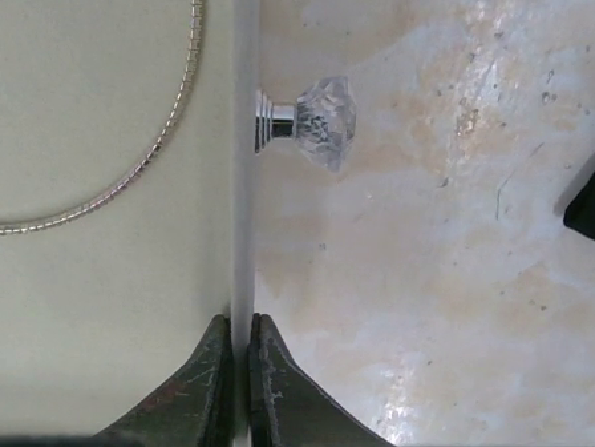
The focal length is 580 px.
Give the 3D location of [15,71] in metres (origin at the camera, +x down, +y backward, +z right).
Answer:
(-0.033, -0.123, -0.062)

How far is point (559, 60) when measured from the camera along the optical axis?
0.631 ft

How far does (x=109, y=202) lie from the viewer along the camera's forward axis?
0.445 feet

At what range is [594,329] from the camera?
236mm

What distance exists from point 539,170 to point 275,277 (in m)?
0.105

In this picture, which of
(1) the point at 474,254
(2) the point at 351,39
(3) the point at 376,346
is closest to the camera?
(2) the point at 351,39

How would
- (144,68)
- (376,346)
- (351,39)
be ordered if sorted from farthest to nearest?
1. (376,346)
2. (351,39)
3. (144,68)

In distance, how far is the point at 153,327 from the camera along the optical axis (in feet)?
0.495

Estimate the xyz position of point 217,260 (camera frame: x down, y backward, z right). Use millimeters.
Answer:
(9, -143, -20)

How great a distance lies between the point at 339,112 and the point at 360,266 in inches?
2.46

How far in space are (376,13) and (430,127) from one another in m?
0.042

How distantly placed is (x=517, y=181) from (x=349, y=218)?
2.39 inches

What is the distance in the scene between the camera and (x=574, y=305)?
0.232 m

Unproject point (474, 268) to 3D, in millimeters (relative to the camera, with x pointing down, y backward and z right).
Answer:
(17, -226, 68)

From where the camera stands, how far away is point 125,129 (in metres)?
0.129

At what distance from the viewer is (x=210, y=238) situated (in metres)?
0.140

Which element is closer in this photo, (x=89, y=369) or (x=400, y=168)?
(x=89, y=369)

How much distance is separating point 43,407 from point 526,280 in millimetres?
179

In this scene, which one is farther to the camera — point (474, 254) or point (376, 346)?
point (376, 346)

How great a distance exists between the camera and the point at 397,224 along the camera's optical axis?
8.65 inches

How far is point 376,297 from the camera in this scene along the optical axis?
0.768ft

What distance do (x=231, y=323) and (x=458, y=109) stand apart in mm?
115
